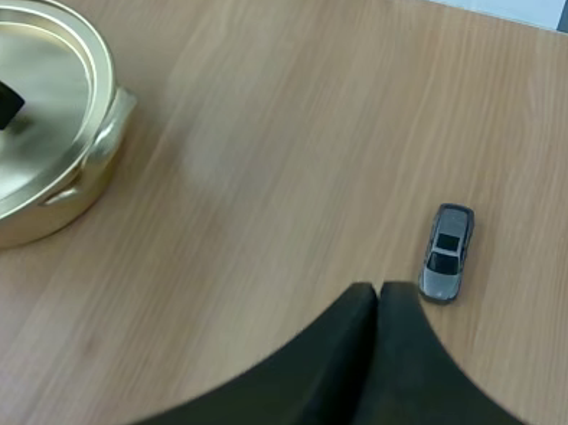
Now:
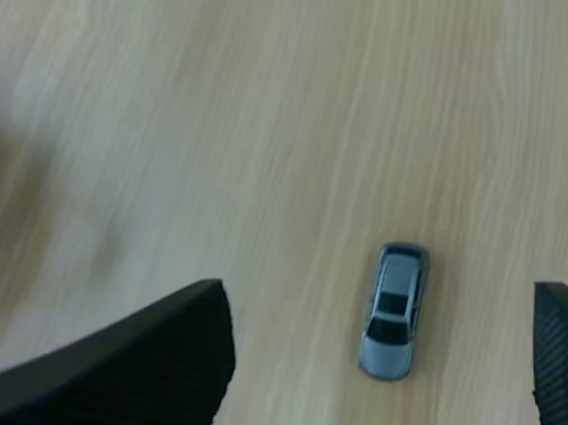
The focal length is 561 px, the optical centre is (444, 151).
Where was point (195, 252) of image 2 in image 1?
[295, 201]
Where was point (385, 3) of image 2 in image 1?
[447, 39]
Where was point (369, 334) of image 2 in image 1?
[428, 266]
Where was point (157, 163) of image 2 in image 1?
[271, 136]
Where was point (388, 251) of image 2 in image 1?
[445, 207]
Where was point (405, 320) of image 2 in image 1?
[457, 255]
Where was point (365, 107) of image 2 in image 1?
[429, 109]
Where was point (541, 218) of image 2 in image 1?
[559, 199]
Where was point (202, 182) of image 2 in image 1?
[304, 152]
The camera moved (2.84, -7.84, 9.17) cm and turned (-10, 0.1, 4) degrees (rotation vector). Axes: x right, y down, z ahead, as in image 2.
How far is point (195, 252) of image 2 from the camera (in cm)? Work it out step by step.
Match in image 1: (295, 201)
Lens distortion: small
Without the rotation = (295, 201) rotated by (10, -0.1, -4) degrees = (295, 113)
Shift in y = 113 − 252 = -139 px
Pixels from centre = 113 − 151 = -38 px
Depth = (focal length × move down − pixels from centre × move ahead) / shift = (561 × (-7.84) − (-38) × 9.17) / (-139) = (-4398.24 − (-348.46)) / (-139) = -4049.78 / (-139) = 29.1 cm
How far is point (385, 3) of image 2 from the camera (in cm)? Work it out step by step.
Match in image 1: (447, 39)
Lens distortion: small
Without the rotation = (447, 39) rotated by (10, -0.1, -4) degrees = (434, -67)
Shift in y = -67 − 3 = -70 px
Pixels from centre = -67 − 151 = -218 px
Depth = (focal length × move down − pixels from centre × move ahead) / shift = (561 × (-7.84) − (-218) × 9.17) / (-70) = (-4398.24 − (-1999.06)) / (-70) = -2399.18 / (-70) = 34.3 cm
